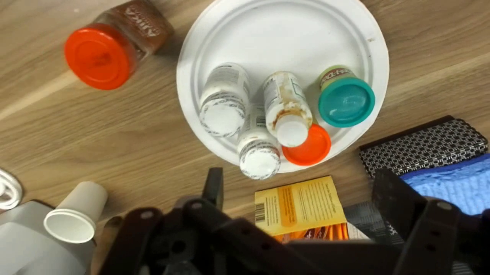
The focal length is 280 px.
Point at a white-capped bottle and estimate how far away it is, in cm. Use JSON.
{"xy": [225, 93], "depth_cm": 24.1}
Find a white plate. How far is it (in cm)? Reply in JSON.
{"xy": [300, 36], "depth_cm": 28.0}
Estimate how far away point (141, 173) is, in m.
0.395
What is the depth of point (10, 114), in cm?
34.4
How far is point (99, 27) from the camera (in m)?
0.186
